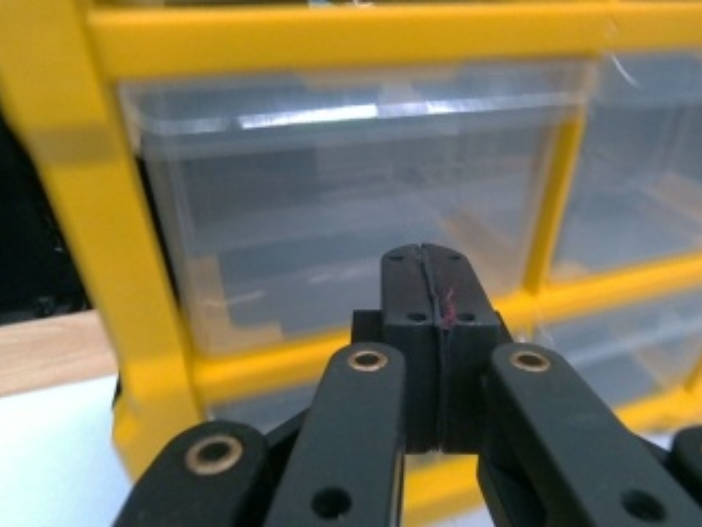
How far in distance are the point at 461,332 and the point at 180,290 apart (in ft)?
0.26

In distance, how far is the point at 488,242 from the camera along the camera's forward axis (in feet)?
0.52

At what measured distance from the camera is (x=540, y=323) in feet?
0.58

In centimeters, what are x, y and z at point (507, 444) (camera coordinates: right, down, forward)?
(2.4, 2.7, 7.0)

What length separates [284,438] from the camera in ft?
0.23

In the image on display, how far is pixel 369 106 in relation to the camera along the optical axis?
115 millimetres

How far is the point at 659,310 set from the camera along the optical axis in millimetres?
192

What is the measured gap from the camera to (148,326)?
12.3cm

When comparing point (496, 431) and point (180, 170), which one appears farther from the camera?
point (180, 170)

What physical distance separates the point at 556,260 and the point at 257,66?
124 millimetres

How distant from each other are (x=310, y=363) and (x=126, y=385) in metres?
0.05

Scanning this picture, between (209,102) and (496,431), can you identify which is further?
(209,102)

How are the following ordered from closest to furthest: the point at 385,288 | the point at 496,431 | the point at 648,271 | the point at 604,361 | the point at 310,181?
the point at 496,431, the point at 385,288, the point at 310,181, the point at 648,271, the point at 604,361

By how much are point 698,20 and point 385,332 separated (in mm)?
125

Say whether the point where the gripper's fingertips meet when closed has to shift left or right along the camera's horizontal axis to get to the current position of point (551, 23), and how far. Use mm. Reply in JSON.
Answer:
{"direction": "right", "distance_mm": 34}

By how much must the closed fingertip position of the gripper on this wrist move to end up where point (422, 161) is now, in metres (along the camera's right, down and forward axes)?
(0.005, -0.036, 0.020)

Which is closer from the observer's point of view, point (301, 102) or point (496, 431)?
point (496, 431)

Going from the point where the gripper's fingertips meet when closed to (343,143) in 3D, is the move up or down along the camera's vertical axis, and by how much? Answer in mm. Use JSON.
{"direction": "up", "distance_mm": 38}

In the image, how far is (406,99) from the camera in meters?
0.12

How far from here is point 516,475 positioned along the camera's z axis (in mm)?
70

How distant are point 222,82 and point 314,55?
0.02m

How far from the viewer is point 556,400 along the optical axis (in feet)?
0.21

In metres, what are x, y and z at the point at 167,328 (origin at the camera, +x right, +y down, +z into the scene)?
(-0.047, 0.017, 0.126)

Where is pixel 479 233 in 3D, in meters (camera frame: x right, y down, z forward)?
(0.042, -0.010, 0.155)

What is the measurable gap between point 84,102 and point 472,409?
0.09m

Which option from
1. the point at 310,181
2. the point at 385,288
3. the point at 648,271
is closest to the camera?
the point at 385,288

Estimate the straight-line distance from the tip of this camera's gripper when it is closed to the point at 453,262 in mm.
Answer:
13
